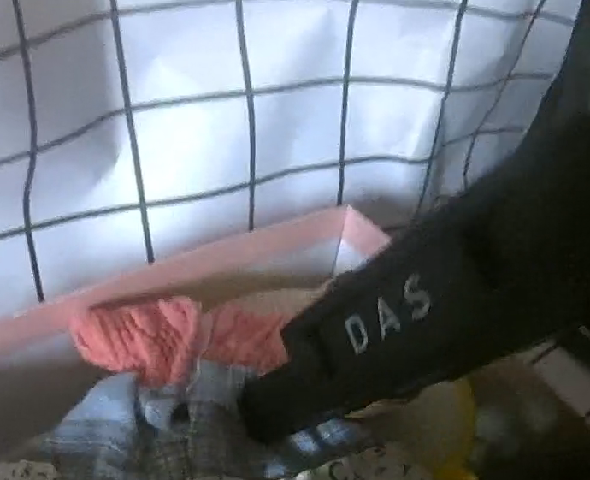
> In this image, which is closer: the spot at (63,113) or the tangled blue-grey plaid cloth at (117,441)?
Pretty sure it's the tangled blue-grey plaid cloth at (117,441).
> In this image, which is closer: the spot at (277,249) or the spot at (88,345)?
Pretty sure it's the spot at (88,345).
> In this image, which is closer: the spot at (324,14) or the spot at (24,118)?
Pretty sure it's the spot at (24,118).
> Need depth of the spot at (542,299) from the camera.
Looks like 8.0 centimeters.
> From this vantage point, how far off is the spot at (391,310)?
Roughly 9.5 centimeters.
